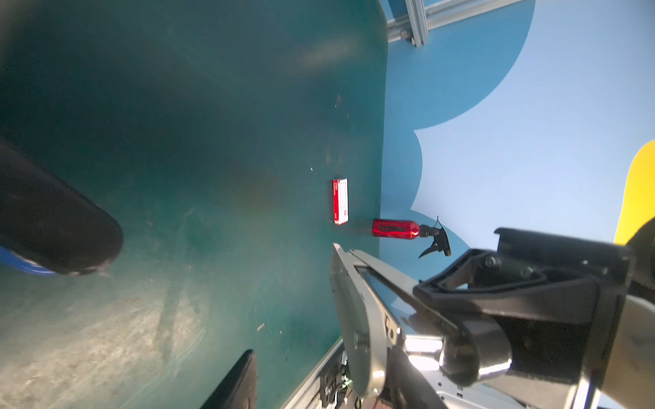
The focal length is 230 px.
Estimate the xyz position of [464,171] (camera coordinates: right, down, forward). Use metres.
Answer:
(0.377, -0.134, 0.606)

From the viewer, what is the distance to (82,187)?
0.132m

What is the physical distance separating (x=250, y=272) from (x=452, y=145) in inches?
23.93

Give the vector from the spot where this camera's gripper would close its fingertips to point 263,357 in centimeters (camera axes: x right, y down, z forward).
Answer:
(-7.0, 9.6, 18.2)

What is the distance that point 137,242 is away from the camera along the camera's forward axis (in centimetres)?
15.7

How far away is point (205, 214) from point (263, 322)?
0.465 ft

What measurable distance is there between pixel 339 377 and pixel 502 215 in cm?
53.9

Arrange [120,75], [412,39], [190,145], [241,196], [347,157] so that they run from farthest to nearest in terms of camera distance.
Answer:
[412,39] > [347,157] > [241,196] > [190,145] > [120,75]

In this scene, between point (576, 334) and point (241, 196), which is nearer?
point (576, 334)

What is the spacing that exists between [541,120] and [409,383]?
2.337 feet

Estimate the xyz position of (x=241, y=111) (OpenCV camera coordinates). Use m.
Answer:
(-0.079, -0.104, 0.223)

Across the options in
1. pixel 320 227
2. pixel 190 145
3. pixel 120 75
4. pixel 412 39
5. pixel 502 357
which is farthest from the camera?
pixel 412 39

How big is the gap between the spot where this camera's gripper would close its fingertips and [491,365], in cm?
7.2

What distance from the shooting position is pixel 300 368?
0.353 meters

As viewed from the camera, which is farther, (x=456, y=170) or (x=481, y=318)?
(x=456, y=170)

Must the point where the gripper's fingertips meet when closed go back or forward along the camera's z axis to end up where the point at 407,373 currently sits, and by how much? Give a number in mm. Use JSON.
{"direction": "back", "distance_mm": 18}

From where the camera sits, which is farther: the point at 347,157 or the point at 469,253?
the point at 347,157

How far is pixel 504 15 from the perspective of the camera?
20.97 inches

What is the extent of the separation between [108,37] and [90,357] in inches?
7.15

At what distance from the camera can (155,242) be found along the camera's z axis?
167mm

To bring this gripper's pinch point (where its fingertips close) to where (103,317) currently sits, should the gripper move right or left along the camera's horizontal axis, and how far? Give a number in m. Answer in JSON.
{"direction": "left", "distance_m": 0.137}

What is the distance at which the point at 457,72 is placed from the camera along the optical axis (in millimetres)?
583

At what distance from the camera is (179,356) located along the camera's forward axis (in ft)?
0.617

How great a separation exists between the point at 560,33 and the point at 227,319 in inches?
32.14

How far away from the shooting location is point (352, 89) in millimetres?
443

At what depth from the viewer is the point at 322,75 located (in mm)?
348

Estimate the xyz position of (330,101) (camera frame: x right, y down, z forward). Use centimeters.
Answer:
(1.3, -19.0, 37.4)
